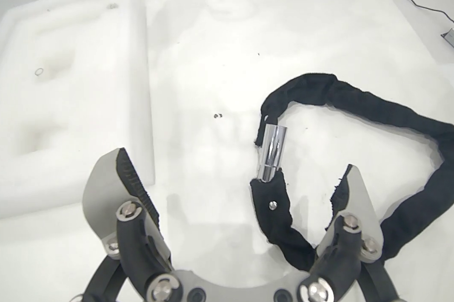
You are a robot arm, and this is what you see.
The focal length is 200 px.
<question>length the chrome cylinder please
Use inches. A rough figure will do. Just the number.</question>
<answer>2</answer>
<question>Planning a pinch grasp: is the chrome cylinder narrower than the 2 inches finger gap? (yes/no)</question>
<answer>Yes.</answer>
<question>Checking: how far is the chrome cylinder from my camera right now? Use inches. A rough figure will do. Just the number.</question>
<answer>7</answer>
